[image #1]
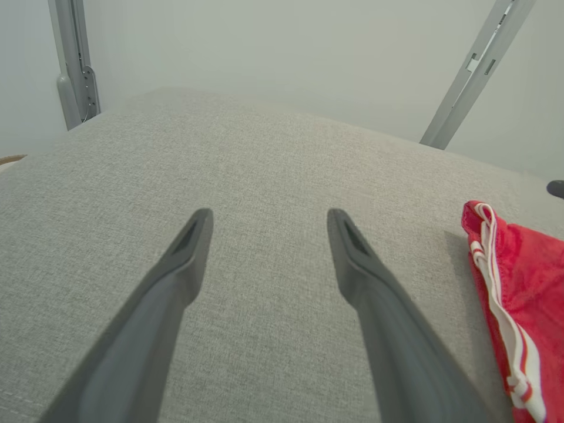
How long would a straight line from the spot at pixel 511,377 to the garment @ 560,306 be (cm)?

8.7

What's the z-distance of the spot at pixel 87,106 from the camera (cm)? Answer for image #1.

81.0

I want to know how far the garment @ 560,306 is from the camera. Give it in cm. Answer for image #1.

21.7

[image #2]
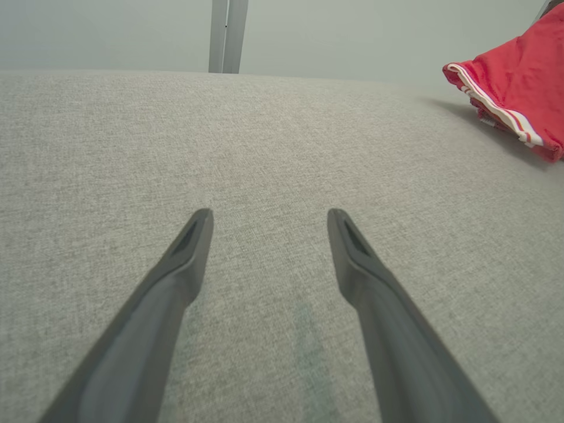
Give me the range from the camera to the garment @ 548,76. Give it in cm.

34.6

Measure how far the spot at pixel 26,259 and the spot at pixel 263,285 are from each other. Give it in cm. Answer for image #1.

16.7

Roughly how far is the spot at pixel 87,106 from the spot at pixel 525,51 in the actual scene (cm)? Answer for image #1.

115.1

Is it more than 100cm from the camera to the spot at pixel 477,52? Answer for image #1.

No

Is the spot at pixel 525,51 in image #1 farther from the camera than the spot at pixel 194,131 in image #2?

Yes

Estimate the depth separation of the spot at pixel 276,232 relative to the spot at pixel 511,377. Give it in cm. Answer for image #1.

7.1

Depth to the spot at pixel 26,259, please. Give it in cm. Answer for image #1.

18.3

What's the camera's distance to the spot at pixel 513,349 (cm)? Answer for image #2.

14.2

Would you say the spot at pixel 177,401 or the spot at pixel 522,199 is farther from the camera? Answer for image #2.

spot at pixel 522,199

